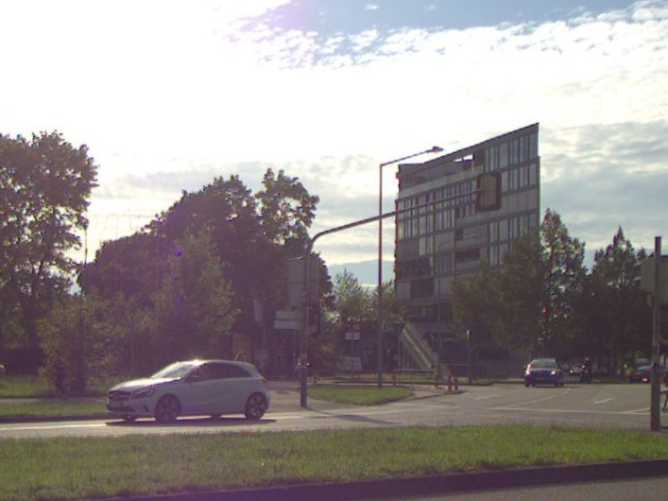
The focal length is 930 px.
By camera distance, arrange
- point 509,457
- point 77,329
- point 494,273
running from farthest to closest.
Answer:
point 494,273 → point 77,329 → point 509,457

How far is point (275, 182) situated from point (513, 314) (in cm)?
2075

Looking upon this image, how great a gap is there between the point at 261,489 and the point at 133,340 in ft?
93.0

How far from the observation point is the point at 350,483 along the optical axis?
889 centimetres

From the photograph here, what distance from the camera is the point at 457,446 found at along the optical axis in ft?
36.8

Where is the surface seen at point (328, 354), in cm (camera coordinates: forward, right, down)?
(8044, -66, 854)

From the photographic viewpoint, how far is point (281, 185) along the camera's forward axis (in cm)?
7325

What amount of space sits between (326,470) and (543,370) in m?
44.1

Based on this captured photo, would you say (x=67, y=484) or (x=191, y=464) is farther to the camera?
(x=191, y=464)

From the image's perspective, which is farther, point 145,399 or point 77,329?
point 77,329

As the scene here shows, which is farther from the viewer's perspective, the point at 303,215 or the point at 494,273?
the point at 494,273

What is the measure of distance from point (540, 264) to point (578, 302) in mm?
4148

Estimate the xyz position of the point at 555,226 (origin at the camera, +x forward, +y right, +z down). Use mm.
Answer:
(79982, 17465, -1746)

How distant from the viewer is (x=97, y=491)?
7383 mm

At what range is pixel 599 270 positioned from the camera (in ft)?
273

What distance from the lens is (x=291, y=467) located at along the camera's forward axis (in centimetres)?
872

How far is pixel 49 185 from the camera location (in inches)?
2862

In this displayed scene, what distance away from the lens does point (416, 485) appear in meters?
9.29

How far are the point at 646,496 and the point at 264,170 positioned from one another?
67.1m

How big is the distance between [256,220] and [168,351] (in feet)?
120

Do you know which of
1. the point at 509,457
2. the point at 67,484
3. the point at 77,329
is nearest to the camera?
the point at 67,484

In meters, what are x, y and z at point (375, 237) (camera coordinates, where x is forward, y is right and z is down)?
(41.64, 1.67, -0.49)

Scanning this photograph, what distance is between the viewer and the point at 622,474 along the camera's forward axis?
35.5ft
